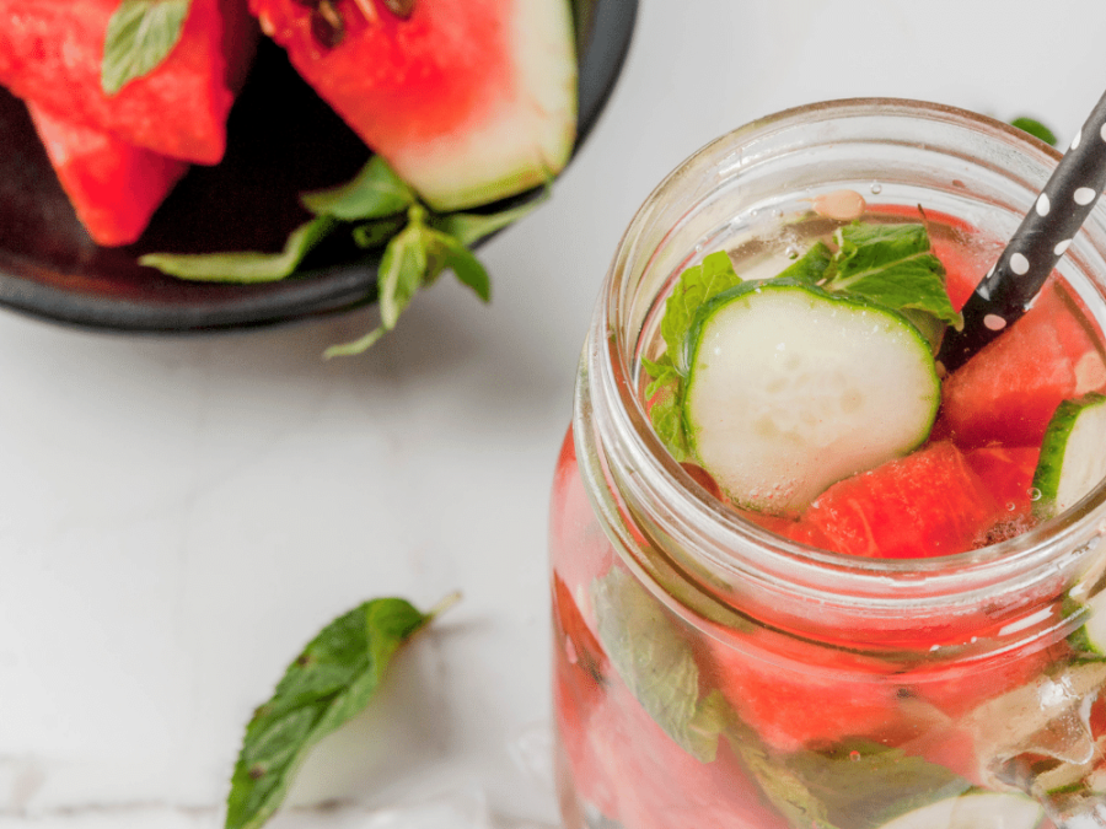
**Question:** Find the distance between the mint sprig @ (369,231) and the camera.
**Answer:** 12.8 in

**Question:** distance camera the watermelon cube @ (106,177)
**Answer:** 13.0 in

